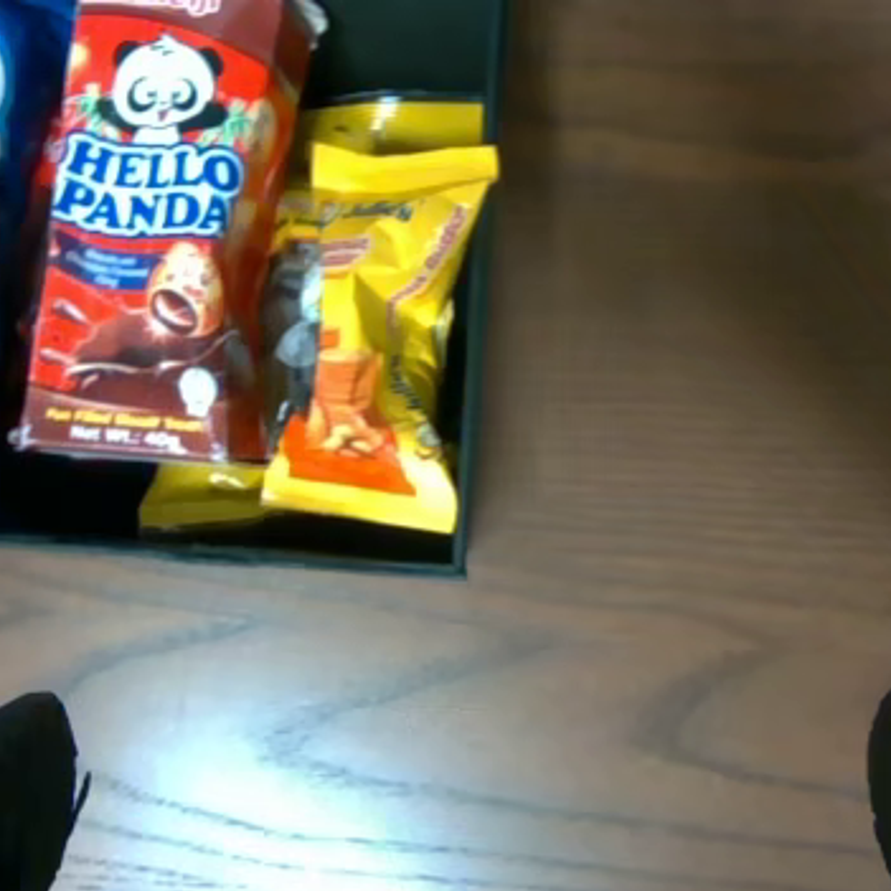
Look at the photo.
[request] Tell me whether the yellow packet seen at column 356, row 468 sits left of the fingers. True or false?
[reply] true
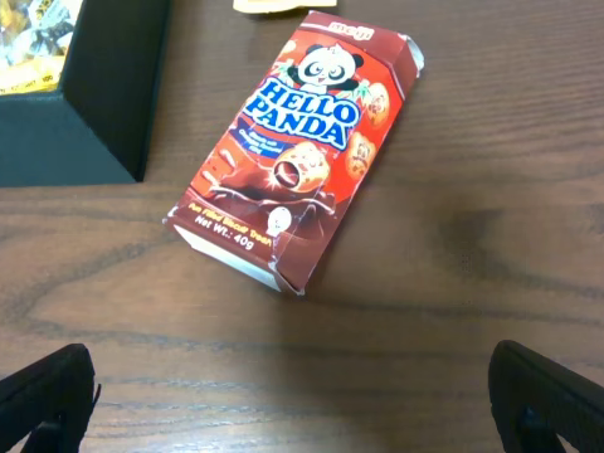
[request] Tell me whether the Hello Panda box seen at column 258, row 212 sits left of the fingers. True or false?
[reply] true
